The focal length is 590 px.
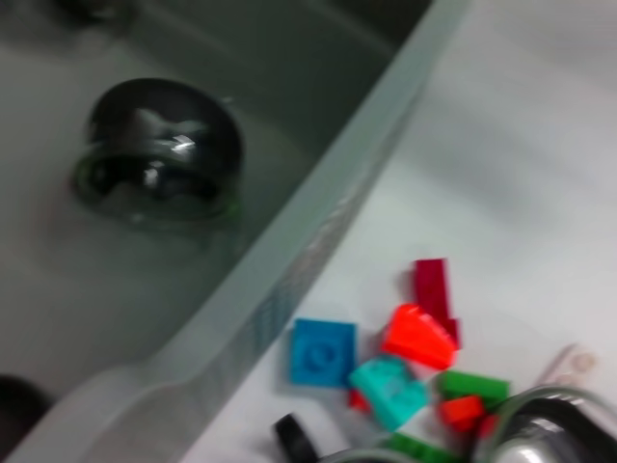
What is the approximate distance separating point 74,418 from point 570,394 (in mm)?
231

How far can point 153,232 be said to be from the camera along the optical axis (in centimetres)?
31.0

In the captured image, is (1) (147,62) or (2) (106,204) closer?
(2) (106,204)

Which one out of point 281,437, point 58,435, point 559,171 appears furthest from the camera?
point 559,171

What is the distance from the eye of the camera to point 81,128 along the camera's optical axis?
333 mm

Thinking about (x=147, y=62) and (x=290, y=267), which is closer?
(x=290, y=267)

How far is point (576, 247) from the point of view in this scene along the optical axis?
1.083ft

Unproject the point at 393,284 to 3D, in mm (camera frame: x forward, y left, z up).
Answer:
(313, -49, -26)

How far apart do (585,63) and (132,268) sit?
1.023 feet

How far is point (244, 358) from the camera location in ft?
0.758

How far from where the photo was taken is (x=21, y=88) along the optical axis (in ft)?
1.115

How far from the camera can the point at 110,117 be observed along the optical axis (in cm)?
25.5

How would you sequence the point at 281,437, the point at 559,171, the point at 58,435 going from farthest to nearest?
the point at 559,171 > the point at 281,437 > the point at 58,435

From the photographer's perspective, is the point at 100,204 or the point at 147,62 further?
the point at 147,62

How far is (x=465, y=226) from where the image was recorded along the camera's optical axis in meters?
0.330

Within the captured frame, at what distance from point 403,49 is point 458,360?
17.7cm

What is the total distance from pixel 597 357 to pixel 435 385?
0.087m

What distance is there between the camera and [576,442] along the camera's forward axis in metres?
0.271

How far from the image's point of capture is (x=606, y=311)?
316 mm

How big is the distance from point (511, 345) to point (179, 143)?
19.4cm

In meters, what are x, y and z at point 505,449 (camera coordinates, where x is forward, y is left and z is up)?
(0.280, -0.096, -0.101)

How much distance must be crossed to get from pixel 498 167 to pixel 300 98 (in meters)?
0.124

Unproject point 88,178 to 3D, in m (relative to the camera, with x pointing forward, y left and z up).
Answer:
(0.277, 0.100, 0.026)
